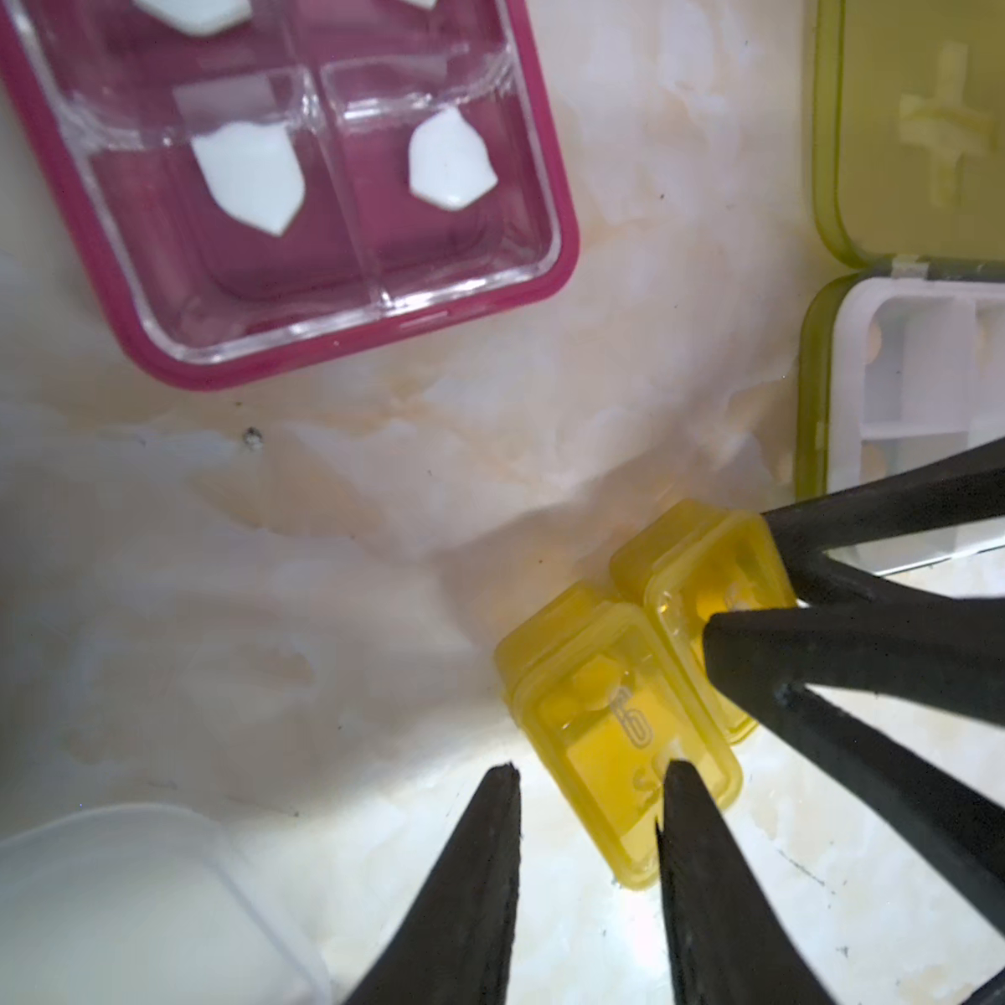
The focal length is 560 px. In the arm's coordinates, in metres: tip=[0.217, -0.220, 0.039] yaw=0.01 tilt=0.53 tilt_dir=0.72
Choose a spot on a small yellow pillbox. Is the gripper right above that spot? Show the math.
Small yellow pillbox: at (601, 696)
Spot straight below the gripper: (576, 797)
Gap right in the picture ≈ 0.005 m
Gap up in the picture ≈ 0.016 m
Picture right, in the arm's axes = (cos(yaw), sin(yaw)) = (cos(0.01), sin(0.01)) = (1.000, 0.010)
Picture up, in the arm's axes = (-sin(yaw), cos(yaw)) = (-0.010, 1.000)
Move = gap right × picture right + gap up × picture up = 0.005 × (1.000, 0.010) + 0.016 × (-0.010, 1.000) = (0.005, 0.016) m
Goal = tip + move = (0.217, -0.220) + (0.005, 0.016) = (0.222, -0.204) m
Length of the move = √(0.005² + 0.016²) = 0.017 m
Lined up (within 0.02 m)? 0.017 < 0.02, so yes
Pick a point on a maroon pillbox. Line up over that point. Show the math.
Maroon pillbox: at (296, 174)
Spot straight below the gripper: (576, 797)
Gap right in the picture ≈ -0.038 m
Gap up in the picture ≈ 0.094 m
Picture right, in the arm's axes = (cos(yaw), sin(yaw)) = (cos(0.01), sin(0.01)) = (1.000, 0.010)
Picture up, in the arm's axes = (-sin(yaw), cos(yaw)) = (-0.010, 1.000)
Move = gap right × picture right + gap up × picture up = -0.038 × (1.000, 0.010) + 0.094 × (-0.010, 1.000) = (-0.039, 0.094) m
Goal = tip + move = (0.217, -0.220) + (-0.039, 0.094) = (0.178, -0.126) m
Length of the move = √((-0.039)² + 0.094²) = 0.102 m
Lined up before moving (within 0.02 m)? 0.102 ≥ 0.02, so no
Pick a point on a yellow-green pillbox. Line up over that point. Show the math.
Yellow-green pillbox: at (949, 409)
Spot straight below the gripper: (576, 797)
Gap right in the picture ≈ 0.106 m
Gap up in the picture ≈ 0.062 m
Picture right, in the arm's axes = (cos(yaw), sin(yaw)) = (cos(0.01), sin(0.01)) = (1.000, 0.010)
Picture up, in the arm's axes = (-sin(yaw), cos(yaw)) = (-0.010, 1.000)
Move = gap right × picture right + gap up × picture up = 0.106 × (1.000, 0.010) + 0.062 × (-0.010, 1.000) = (0.105, 0.063) m
Goal = tip + move = (0.217, -0.220) + (0.105, 0.063) = (0.322, -0.157) m
Length of the move = √(0.105² + 0.063²) = 0.122 m
Lined up before moving (within 0.02 m)? 0.122 ≥ 0.02, so no
